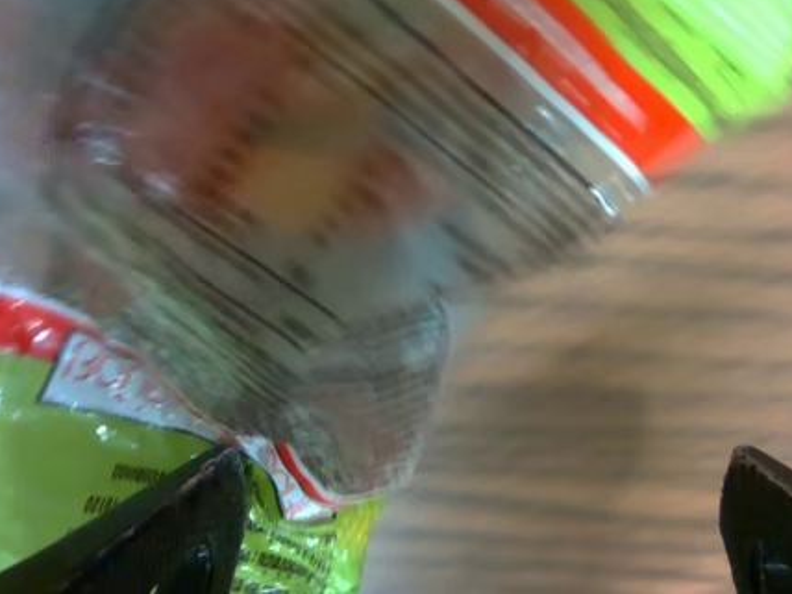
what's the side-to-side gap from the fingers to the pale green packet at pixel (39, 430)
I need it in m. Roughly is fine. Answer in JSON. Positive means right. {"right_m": -0.07}
